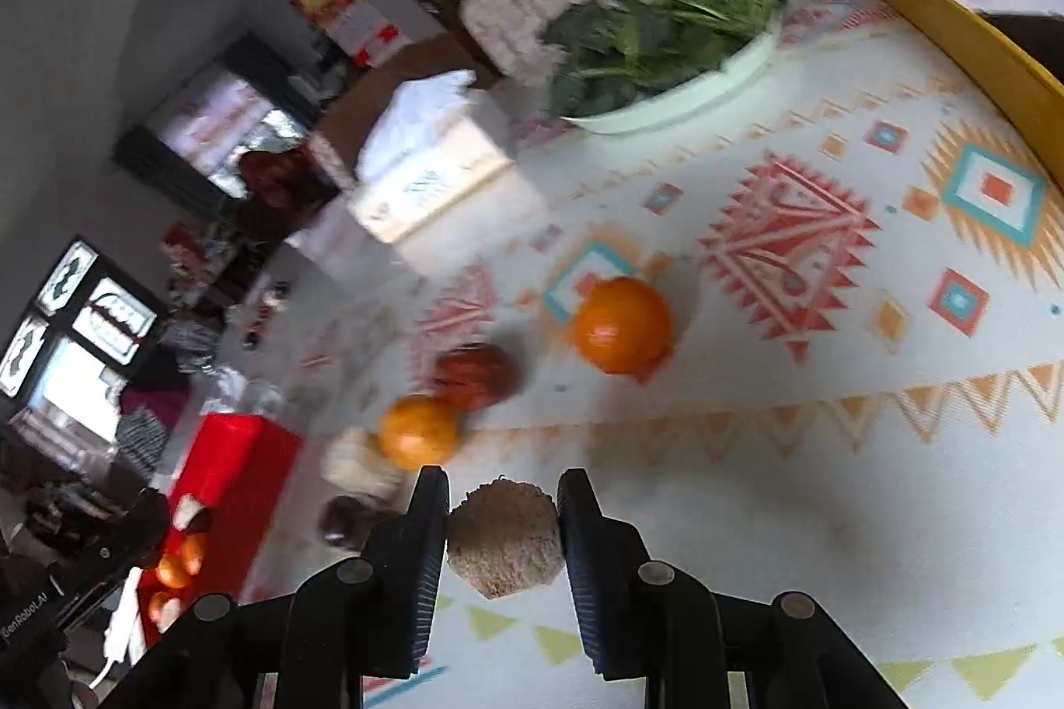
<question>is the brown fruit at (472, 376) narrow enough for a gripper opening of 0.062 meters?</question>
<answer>yes</answer>
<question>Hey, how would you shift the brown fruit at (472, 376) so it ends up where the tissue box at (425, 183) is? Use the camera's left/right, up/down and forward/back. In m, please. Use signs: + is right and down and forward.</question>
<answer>[-0.049, -0.148, 0.181]</answer>
